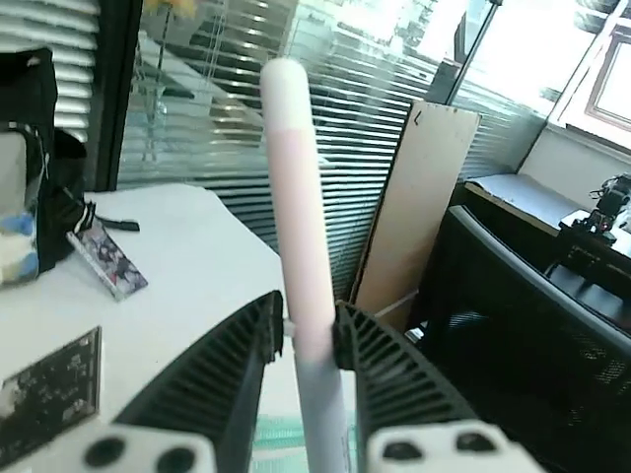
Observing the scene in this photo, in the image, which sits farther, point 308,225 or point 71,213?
point 71,213

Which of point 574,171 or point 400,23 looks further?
point 574,171

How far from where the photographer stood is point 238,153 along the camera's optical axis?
3.236 feet

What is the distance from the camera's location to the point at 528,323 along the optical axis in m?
0.558

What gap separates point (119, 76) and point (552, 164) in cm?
209.5

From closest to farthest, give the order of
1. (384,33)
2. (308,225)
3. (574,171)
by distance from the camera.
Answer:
(308,225) → (384,33) → (574,171)

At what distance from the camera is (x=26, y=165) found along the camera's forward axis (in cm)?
47.2

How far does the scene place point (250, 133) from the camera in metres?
0.985

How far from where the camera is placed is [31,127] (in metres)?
0.468

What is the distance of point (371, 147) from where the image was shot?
1.343 meters

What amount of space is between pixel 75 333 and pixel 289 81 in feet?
1.569

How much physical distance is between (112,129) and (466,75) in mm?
1168

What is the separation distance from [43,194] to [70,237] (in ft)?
0.224

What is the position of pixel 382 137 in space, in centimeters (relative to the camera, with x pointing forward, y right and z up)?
(135.8, 17.6, 30.4)

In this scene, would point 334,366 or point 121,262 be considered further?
point 121,262

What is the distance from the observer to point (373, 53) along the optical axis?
1.133 meters

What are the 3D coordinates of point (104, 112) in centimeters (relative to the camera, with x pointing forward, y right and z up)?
(72.0, -35.5, 20.0)

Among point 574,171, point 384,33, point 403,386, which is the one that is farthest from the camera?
point 574,171

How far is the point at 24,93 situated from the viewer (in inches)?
18.28

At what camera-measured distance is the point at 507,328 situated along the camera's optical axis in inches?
23.60

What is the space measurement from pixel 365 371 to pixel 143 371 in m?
0.440

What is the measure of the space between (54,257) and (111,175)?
0.842 ft

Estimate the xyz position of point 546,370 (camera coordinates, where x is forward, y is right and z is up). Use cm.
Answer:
(57.2, 28.5, -17.1)
